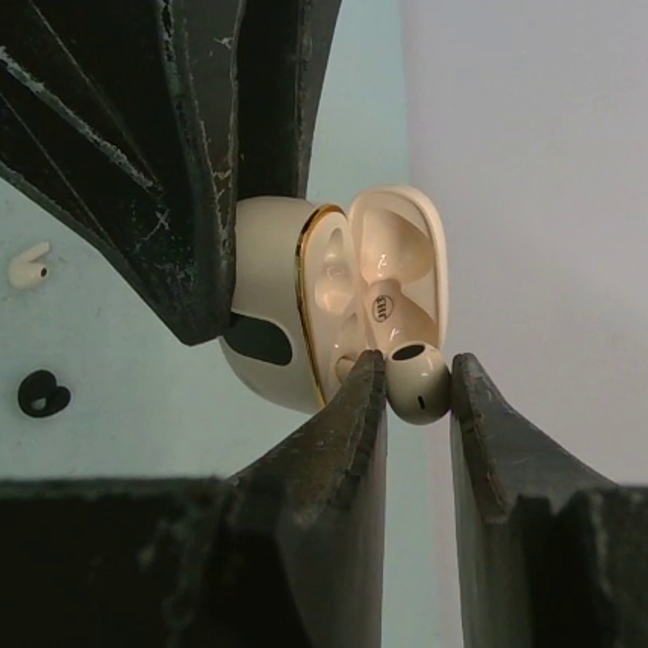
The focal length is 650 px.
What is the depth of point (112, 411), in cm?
38.4
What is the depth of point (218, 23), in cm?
9.9
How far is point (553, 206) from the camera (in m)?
0.752
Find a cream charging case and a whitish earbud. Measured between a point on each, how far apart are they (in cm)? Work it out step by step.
Cream charging case: at (338, 270), depth ~ 13.9 cm
Whitish earbud: at (418, 379), depth ~ 13.9 cm
Offset across the image ~ 2.9 cm
Depth offset = 13.9 - 13.9 = 0.0 cm
Straight-line distance = sqrt(offset across the image**2 + depth offset**2) = sqrt(2.9**2 + 0.0**2) = 2.9 cm
